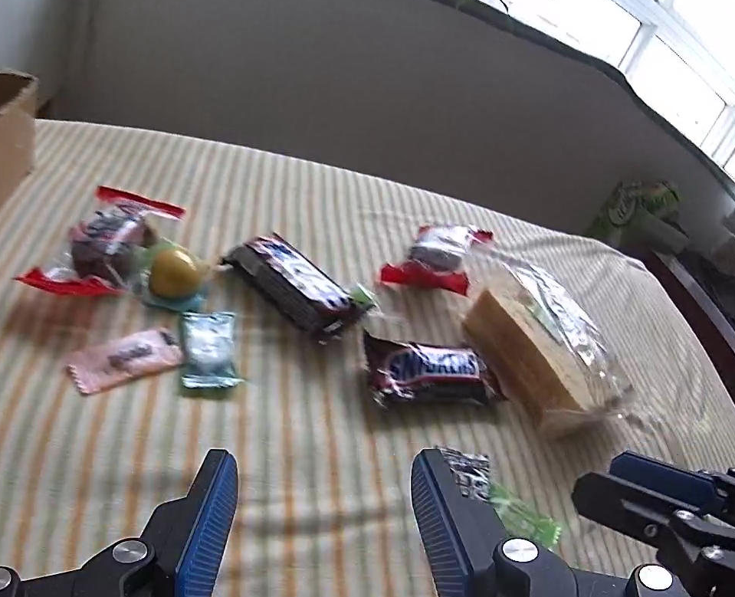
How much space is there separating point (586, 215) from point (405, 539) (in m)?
0.94

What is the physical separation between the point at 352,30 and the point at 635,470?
0.67 m

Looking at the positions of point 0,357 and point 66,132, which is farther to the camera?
point 66,132

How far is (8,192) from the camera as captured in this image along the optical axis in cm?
20.6

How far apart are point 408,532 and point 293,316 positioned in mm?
110

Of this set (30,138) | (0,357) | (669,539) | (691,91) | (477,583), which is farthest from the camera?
(691,91)

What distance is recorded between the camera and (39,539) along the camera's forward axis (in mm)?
106

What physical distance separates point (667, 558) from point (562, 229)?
3.046 feet

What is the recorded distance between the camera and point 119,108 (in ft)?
2.09

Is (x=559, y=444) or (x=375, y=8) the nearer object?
(x=559, y=444)

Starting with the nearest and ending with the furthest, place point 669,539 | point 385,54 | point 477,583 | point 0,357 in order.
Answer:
point 477,583 < point 669,539 < point 0,357 < point 385,54

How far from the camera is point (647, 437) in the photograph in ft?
0.88

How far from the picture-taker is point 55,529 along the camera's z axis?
0.365 ft

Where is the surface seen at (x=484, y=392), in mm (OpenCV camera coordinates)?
(59, 46, 227)

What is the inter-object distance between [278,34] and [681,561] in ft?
2.39

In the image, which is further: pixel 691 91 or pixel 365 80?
pixel 691 91

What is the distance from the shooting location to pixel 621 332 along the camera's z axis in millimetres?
364

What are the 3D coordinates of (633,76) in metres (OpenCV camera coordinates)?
(1.017, -0.854, 1.437)

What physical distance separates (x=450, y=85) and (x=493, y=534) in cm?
74.8

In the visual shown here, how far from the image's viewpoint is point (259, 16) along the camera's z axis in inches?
23.15

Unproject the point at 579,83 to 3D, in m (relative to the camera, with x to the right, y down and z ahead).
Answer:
(0.382, -0.388, 0.721)

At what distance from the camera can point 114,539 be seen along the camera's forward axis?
11.9cm

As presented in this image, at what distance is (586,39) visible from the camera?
1353 mm
